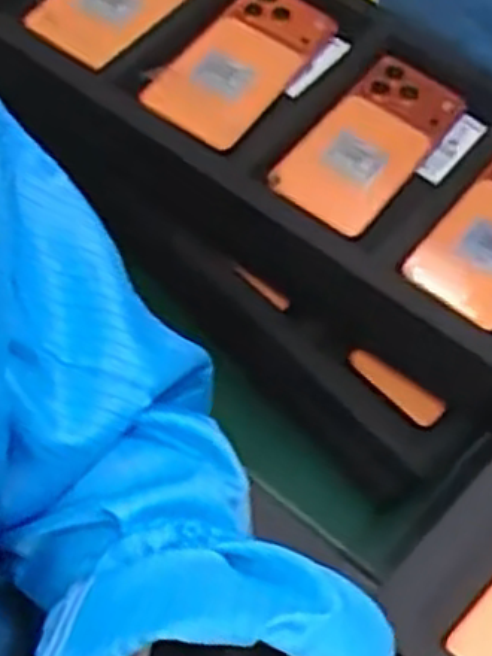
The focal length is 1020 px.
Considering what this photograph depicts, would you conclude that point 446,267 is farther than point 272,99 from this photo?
No

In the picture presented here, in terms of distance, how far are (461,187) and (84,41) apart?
284 mm

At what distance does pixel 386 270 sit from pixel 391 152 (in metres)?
0.103

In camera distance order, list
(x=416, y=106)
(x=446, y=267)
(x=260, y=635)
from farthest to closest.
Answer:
(x=416, y=106), (x=446, y=267), (x=260, y=635)

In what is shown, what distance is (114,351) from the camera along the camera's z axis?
1.123ft

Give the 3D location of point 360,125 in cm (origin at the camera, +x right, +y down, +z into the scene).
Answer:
(8.0, -13.9, 72.8)

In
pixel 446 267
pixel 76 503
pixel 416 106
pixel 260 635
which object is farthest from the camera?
pixel 416 106

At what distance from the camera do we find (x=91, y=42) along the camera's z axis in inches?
29.37

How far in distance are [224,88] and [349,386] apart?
225 millimetres

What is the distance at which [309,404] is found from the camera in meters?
0.692

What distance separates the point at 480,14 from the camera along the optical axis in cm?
88.6

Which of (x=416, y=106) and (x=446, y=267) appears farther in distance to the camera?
(x=416, y=106)

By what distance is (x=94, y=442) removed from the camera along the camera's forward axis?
32.8 centimetres

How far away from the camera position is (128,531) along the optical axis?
0.329 metres

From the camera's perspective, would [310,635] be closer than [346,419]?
Yes

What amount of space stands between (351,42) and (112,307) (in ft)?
1.562

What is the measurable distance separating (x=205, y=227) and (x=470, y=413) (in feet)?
0.710

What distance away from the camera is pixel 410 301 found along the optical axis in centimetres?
64.4

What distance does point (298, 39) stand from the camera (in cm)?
75.9

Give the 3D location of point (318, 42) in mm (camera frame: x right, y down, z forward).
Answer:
(52, -204, 760)

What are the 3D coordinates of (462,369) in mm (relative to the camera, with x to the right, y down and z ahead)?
(136, 26, 640)

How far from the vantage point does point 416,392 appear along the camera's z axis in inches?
26.99

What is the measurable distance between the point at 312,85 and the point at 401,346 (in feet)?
0.689
